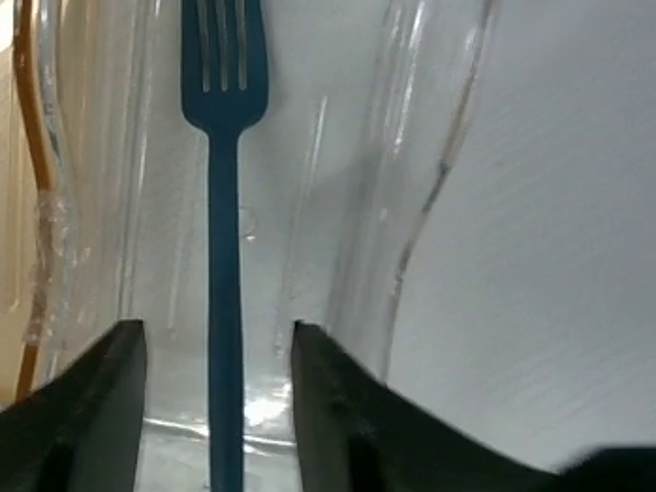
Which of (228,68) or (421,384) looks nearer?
(228,68)

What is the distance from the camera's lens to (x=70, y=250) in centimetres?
16.3

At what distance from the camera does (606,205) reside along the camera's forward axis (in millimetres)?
209

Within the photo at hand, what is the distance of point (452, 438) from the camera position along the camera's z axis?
0.294 ft

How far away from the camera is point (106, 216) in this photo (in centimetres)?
20.3

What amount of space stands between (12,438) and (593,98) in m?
0.168

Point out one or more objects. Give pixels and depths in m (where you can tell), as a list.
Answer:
- clear bin (457, 51)
- teal fork (222, 164): 0.186 m
- orange-tan bin (25, 14): 0.183 m

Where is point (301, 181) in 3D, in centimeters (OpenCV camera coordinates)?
(-0.8, -1.8, 20.2)

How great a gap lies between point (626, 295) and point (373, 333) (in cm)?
7.0

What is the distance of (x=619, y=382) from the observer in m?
0.228

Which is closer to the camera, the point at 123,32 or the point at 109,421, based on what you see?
the point at 109,421

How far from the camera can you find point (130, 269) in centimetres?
20.9

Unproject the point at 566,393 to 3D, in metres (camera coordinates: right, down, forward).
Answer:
(0.069, 0.043, 0.229)

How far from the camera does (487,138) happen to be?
202 mm

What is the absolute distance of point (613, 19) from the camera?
0.193 m

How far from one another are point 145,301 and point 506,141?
0.109 metres

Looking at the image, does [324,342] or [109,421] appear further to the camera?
[324,342]
